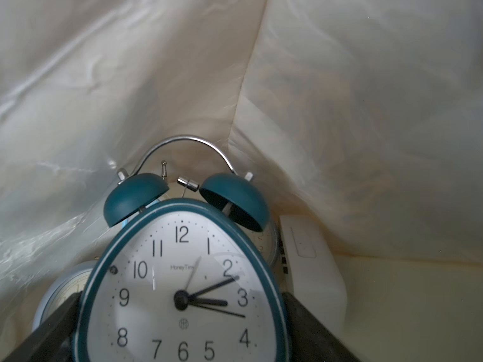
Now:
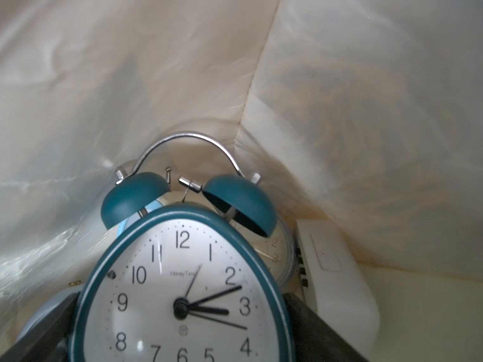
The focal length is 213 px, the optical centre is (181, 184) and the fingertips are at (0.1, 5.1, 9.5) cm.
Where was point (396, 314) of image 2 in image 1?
[363, 294]
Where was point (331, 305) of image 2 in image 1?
[305, 286]
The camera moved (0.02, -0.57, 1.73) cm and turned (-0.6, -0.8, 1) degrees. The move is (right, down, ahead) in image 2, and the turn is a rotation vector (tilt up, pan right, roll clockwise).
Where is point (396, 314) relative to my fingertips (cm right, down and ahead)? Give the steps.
In image 1: (363, 294)
Lens distortion: small
Corrected for the turn = (363, 294) rotated by (0.6, 0.8, -1) degrees = (369, 289)
Parallax in x = 369 - 396 = -27 px
Pixels from centre = 369 - 181 = 188 px
Depth = (focal length * move right - pixels from centre * move ahead) / parallax = (213 * 0.02 - 188 * 1.73) / (-27) = (4.26 - 325.24) / (-27) = -320.98 / (-27) = 11.9 cm
Right of the camera ≈ 12.0 cm
Down from the camera ≈ 6.8 cm
From the fingertips = (right, down, depth) - fingertips = (12.0, 6.8, 11.9) - (0.1, 5.1, 9.5) = (11.9, 1.7, 2.4) cm
Would closing now pinch that exact spot? no
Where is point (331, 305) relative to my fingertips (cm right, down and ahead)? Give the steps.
In image 1: (305, 286)
Lens distortion: small
Corrected for the turn = (305, 286) rotated by (0.6, 0.8, -1) degrees = (310, 282)
Parallax in y = 282 - 305 = -23 px
Pixels from centre = 282 - 184 = 98 px
Depth = (focal length * move down - pixels from centre * move ahead) / parallax = (213 * (-0.57) - 98 * 1.73) / (-23) = (-121.41 - 169.54) / (-23) = -290.95 / (-23) = 12.7 cm
Right of the camera ≈ 9.0 cm
Down from the camera ≈ 6.8 cm
From the fingertips = (right, down, depth) - fingertips = (9.0, 6.8, 12.7) - (0.1, 5.1, 9.5) = (8.9, 1.7, 3.2) cm
Would closing now pinch that exact spot? no
